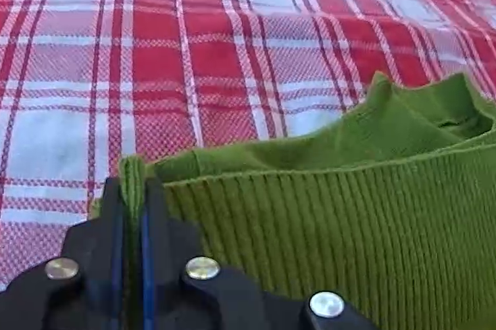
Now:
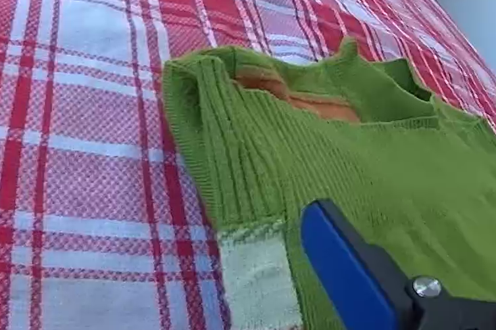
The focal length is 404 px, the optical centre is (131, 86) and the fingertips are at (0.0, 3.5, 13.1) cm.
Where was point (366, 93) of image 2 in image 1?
[399, 150]
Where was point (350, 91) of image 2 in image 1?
[379, 151]
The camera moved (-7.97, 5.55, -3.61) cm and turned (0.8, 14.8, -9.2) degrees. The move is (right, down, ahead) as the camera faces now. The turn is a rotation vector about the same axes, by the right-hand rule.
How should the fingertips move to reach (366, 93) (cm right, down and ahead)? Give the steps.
Match in image 1: (399, 150)
Lens distortion: noticeable, but triangulation still works here
With the camera's turn undone = (399, 150) rotated by (-0.8, -14.8, 9.2) degrees = (257, 177)
Disparity in x = 257 − 366 = -109 px
Pixels from centre = 257 − 131 = 126 px
Depth = (focal length × move right − pixels from centre × move ahead) / disparity = (404 × (-7.97) − 126 × (-3.61)) / (-109) = (-3219.88 − (-454.86)) / (-109) = -2765.02 / (-109) = 25.4 cm
Right of the camera ≈ 16.8 cm
Down from the camera ≈ 0.5 cm
From the fingertips = (right, down, depth) − fingertips = (16.8, 0.5, 25.4) − (0.0, 3.5, 13.1) = (16.8, -3.0, 12.3) cm
Would closing now pinch that exact spot? no
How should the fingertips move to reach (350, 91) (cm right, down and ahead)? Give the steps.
Match in image 1: (379, 151)
Lens distortion: noticeable, but triangulation still works here
With the camera's turn undone = (379, 151) rotated by (-0.8, -14.8, 9.2) degrees = (241, 176)
Disparity in x = 241 − 350 = -109 px
Pixels from centre = 241 − 131 = 110 px
Depth = (focal length × move right − pixels from centre × move ahead) / disparity = (404 × (-7.97) − 110 × (-3.61)) / (-109) = (-3219.88 − (-397.1)) / (-109) = -2822.78 / (-109) = 25.9 cm
Right of the camera ≈ 15.7 cm
Down from the camera ≈ 0.4 cm
From the fingertips = (right, down, depth) − fingertips = (15.7, 0.4, 25.9) − (0.0, 3.5, 13.1) = (15.7, -3.1, 12.8) cm
Would closing now pinch that exact spot? no
